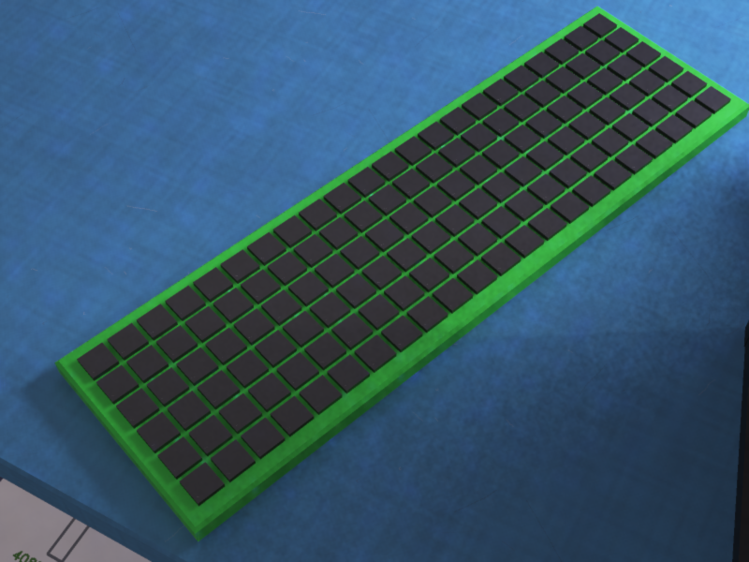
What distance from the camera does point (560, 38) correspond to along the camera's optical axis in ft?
2.354

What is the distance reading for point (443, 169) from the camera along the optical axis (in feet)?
2.122

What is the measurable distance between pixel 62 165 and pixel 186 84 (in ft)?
0.332

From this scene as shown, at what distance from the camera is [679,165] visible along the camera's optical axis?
0.660m

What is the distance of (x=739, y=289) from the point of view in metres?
0.612

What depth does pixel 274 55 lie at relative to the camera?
73.3cm

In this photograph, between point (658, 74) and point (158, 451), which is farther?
point (658, 74)

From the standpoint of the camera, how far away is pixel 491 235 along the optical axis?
0.616m

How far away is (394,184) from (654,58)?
20.3 centimetres

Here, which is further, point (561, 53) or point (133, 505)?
point (561, 53)

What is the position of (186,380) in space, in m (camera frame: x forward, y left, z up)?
(0.566, 0.099, -0.053)

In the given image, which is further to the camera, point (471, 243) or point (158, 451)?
point (471, 243)

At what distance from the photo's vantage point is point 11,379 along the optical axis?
584 millimetres

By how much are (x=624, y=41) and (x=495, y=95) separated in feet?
0.333

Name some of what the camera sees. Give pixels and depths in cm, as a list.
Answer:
- keyboard (389, 264): 60.5 cm

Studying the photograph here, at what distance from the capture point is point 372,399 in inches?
22.14

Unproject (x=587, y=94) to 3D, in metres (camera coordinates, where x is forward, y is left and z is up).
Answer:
(0.682, -0.136, 0.119)

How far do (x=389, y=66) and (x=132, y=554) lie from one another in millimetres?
800
